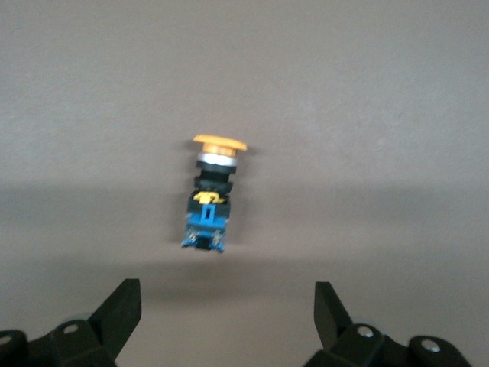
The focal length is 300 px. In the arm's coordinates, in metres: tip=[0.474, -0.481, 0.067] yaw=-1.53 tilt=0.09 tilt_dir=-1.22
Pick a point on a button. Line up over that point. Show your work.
Button: pixel (210, 195)
Where the gripper would land: (226, 257)
Error right in the image ≈ -0.010 m
Error up in the image ≈ 0.054 m
Image right, in the arm's axes = (cos(yaw), sin(yaw)) = (cos(-1.53), sin(-1.53)) = (0.041, -0.999)
Image up, in the arm's axes = (-sin(yaw), cos(yaw)) = (0.999, 0.041)
Move = error right · image right + error up · image up = -0.010 · (0.041, -0.999) + 0.054 · (0.999, 0.041) = (0.054, 0.012) m
New position = tip + move = (0.474, -0.481) + (0.054, 0.012) = (0.528, -0.469) m
Distance to move = √(0.054² + 0.012²) = 0.055 m
Lined up already (within 0.02 m)? 0.055 ≥ 0.02, so no
